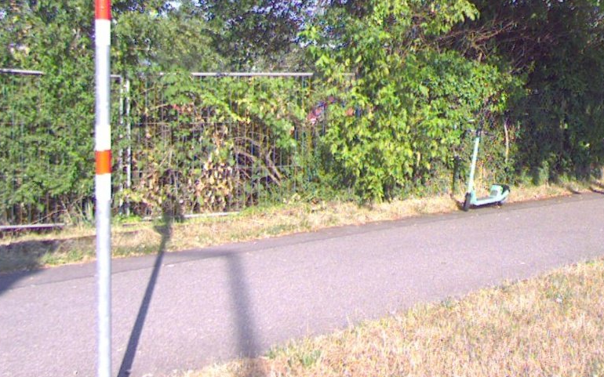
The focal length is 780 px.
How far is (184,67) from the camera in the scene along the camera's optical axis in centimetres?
1001

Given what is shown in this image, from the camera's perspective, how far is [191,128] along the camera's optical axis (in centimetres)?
1042

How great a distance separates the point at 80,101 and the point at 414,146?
14.3ft

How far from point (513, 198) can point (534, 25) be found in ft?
15.2

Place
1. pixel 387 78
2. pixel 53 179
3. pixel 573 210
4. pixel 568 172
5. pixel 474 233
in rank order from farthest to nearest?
pixel 568 172 > pixel 573 210 > pixel 387 78 > pixel 53 179 > pixel 474 233

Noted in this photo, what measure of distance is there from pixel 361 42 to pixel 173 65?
249cm

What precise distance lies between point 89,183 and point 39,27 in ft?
6.20

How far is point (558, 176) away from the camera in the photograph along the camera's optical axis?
47.4ft

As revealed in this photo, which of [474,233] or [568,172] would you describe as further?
[568,172]

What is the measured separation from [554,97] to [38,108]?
9.46 meters

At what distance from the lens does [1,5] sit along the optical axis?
1024 centimetres

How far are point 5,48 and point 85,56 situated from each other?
0.92 m

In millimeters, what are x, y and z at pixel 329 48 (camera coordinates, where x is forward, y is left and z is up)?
(10416, -374, 1817)

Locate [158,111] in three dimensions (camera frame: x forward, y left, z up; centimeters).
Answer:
(1105, 201, 106)

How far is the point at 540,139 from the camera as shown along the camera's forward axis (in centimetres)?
1413

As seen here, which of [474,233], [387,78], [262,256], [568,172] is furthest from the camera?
[568,172]

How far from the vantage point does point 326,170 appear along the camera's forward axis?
422 inches

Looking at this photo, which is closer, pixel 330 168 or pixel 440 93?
pixel 330 168

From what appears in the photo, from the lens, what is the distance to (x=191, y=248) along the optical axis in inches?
306

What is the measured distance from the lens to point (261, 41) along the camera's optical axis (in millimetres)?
15517

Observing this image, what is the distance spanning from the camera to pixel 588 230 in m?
9.30

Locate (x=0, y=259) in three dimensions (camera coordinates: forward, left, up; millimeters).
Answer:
(6884, 2576, -572)

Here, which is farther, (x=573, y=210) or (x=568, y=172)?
(x=568, y=172)
